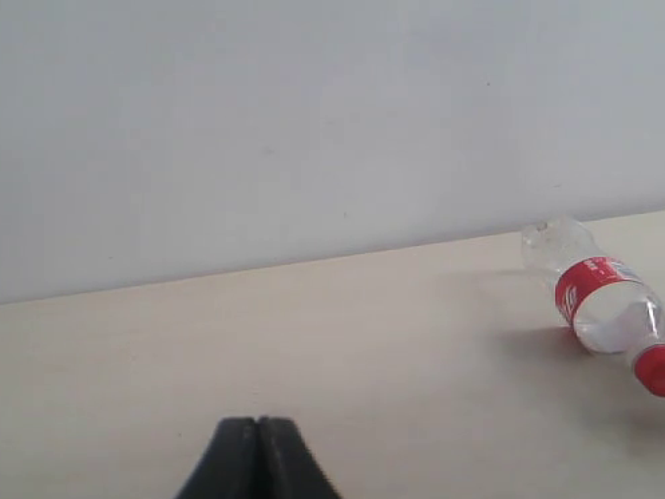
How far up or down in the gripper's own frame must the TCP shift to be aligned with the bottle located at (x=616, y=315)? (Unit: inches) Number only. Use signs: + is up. -4.4
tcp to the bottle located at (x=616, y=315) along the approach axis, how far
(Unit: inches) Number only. 13.3
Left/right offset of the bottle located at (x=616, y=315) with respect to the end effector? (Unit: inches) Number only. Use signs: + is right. +10.1
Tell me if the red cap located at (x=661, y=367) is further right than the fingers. Yes.
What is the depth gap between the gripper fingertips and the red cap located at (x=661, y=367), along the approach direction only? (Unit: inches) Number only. 10.1
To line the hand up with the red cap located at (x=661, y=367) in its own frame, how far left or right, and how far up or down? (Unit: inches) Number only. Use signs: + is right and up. +9.5, -4.4
